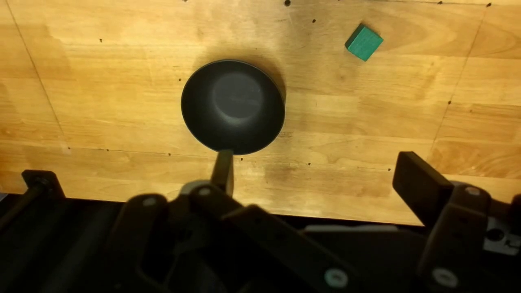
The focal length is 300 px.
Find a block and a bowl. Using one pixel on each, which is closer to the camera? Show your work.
Block: pixel (364, 42), depth ≈ 44.9 cm
Bowl: pixel (233, 106), depth ≈ 54.9 cm
Comparison: 44.9 < 54.9
Closer to the camera: block
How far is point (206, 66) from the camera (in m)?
0.49
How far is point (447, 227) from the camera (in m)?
0.09
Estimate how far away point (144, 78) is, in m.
0.54
